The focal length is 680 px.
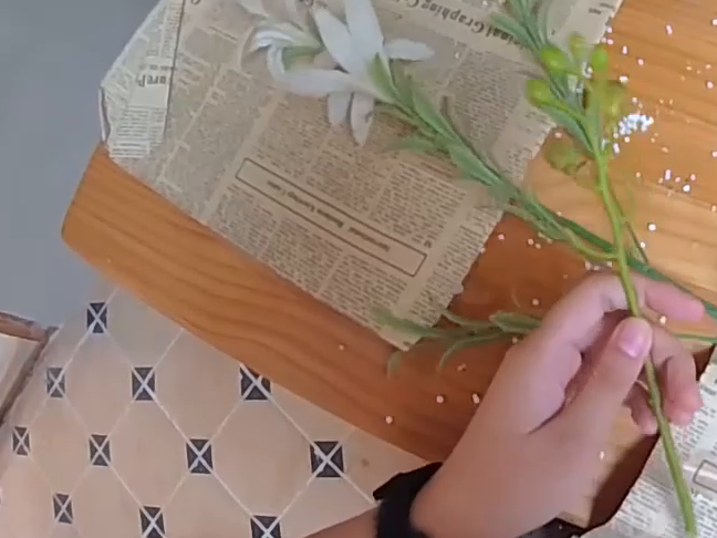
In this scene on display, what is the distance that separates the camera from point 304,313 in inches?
17.10

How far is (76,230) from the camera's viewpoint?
0.541m

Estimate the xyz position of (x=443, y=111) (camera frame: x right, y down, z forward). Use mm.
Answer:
(54, -102, 431)

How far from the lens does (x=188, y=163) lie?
505mm

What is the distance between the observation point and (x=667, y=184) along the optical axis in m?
0.379

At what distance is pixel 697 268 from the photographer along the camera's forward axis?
1.199ft

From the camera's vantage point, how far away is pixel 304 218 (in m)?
0.455

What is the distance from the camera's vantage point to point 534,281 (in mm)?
387

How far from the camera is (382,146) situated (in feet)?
1.468

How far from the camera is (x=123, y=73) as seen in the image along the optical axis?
518 mm

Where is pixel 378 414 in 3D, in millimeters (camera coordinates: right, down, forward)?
(9, 89, 416)
